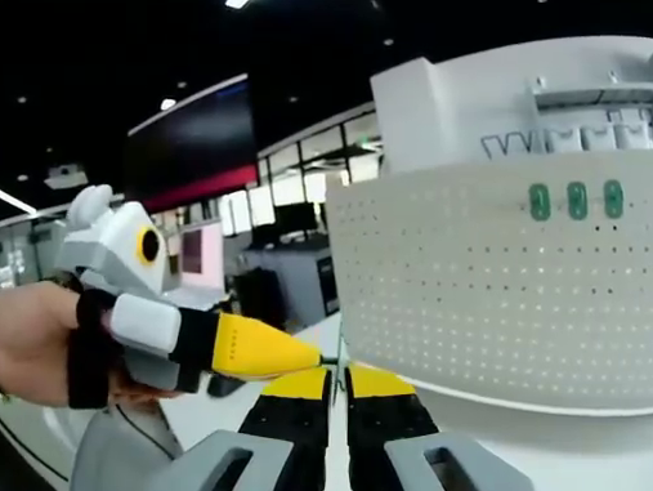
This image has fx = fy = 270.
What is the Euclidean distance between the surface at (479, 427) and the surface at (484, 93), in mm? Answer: Around 2919 mm.
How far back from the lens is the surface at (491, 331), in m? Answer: Around 0.325 m.
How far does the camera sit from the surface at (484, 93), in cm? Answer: Around 211.6 cm.
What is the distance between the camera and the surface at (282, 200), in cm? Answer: Around 537.2 cm.
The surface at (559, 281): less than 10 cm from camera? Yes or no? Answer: No.
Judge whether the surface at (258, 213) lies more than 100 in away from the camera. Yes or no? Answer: Yes.
